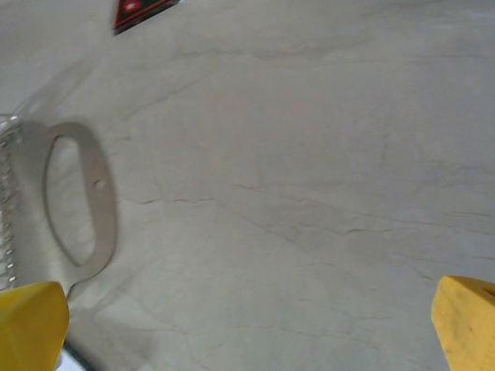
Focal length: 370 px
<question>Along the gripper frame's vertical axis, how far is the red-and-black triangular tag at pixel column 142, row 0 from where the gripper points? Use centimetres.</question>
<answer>up 5.9</answer>
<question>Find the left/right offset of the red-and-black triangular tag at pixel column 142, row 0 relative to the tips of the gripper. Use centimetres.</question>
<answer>left 9.0</answer>
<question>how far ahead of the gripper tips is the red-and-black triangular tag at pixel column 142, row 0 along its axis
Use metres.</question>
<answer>0.277</answer>
